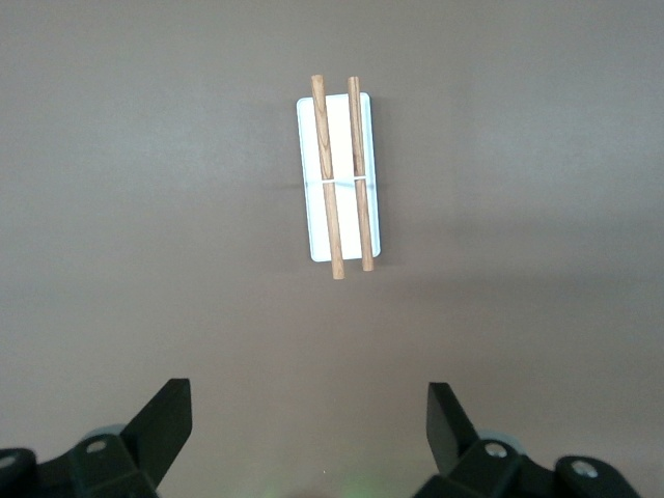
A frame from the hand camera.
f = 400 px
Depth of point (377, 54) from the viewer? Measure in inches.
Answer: Its depth is about 22.6 inches.
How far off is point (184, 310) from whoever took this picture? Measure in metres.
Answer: Around 0.639 metres.
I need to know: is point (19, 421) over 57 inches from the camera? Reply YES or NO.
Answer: NO.
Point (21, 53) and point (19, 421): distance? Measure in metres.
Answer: Around 0.583 metres, point to point.
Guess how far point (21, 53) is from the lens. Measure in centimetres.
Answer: 57.2 centimetres, roughly.
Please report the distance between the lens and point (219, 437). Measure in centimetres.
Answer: The camera is 67.8 centimetres from point (219, 437).
